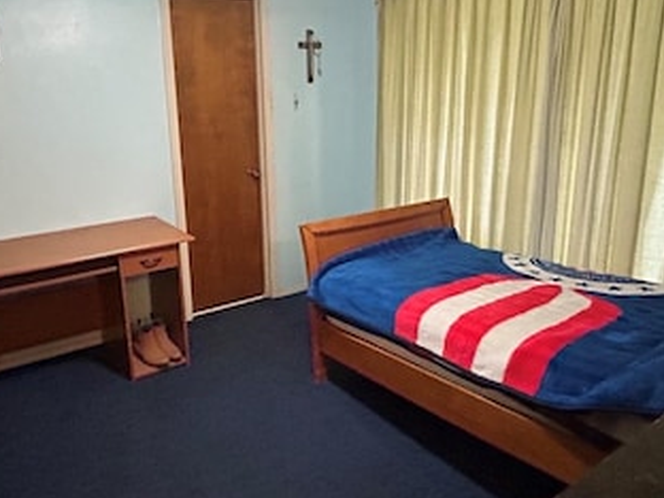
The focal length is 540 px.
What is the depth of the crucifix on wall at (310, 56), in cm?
374.4
